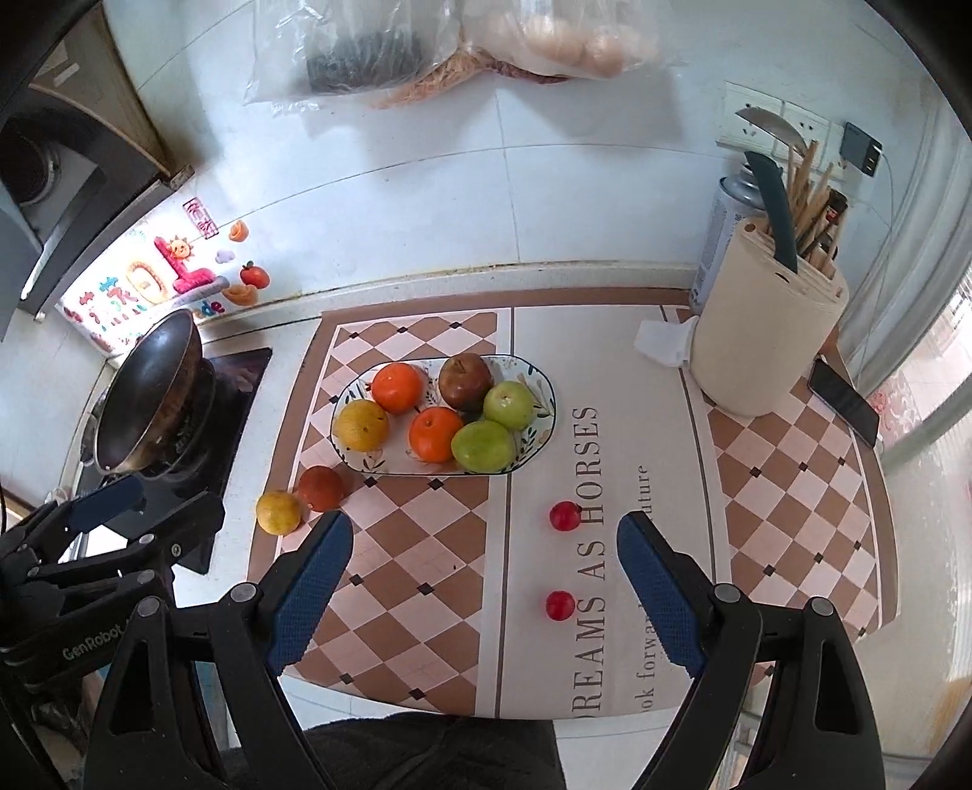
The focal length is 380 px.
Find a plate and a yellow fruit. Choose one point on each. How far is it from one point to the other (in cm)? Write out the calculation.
Plate: pixel (396, 459), depth ≈ 43.7 cm
Yellow fruit: pixel (362, 423), depth ≈ 40.6 cm
Difference across the image ≈ 5.3 cm
Depth difference = 43.7 − 40.6 = 3.1 cm
Distance = √(difference across the image² + depth difference²) = √(5.3² + 3.1²) = 6.1 cm
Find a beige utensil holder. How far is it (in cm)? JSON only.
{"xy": [767, 319], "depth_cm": 28.4}
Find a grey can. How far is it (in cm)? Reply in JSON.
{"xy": [737, 195], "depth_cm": 30.8}
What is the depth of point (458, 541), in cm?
38.9
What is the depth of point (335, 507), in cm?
40.8
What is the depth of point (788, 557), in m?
0.30
